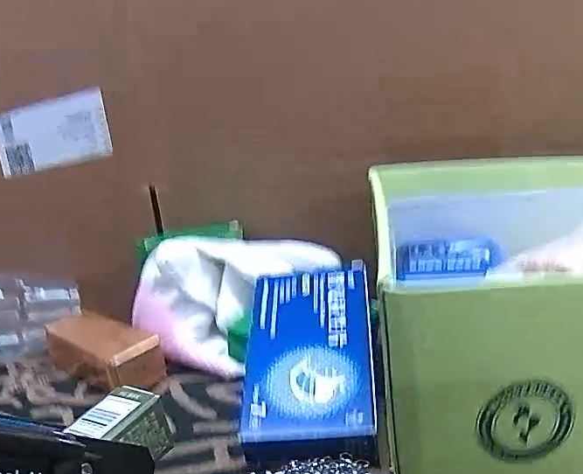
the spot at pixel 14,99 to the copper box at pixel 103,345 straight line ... 0.170 meters.
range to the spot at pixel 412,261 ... 0.310 meters.
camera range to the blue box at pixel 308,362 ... 0.278 meters.
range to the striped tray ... No striped tray in this image.
